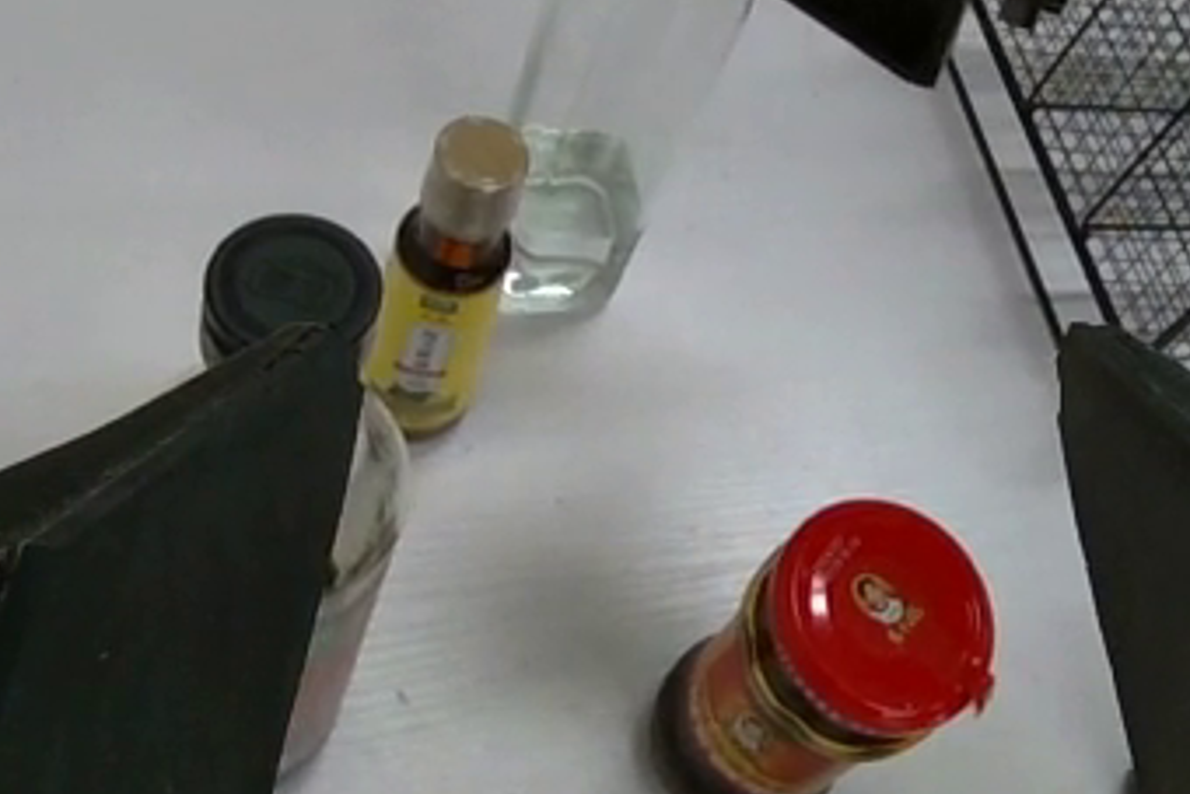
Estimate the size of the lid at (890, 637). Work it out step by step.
Actual size ≈ 6.4 cm
Edge pixels: (832, 510), (933, 729)
Size in pixels = √((933 - 832)² + (729 - 510)²) = 241 px
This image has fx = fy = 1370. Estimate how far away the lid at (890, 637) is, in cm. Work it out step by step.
Depth = focal length × actual size / size in pixels = 1370 × 6.4 / 241 = 36.4 cm
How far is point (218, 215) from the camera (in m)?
0.526
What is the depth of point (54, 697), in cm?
8.4
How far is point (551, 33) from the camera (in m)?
0.455
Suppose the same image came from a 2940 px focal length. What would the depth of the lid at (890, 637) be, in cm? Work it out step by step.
Depth = focal length × actual size / size in pixels = 2940 × 6.4 / 241 = 78.1 cm
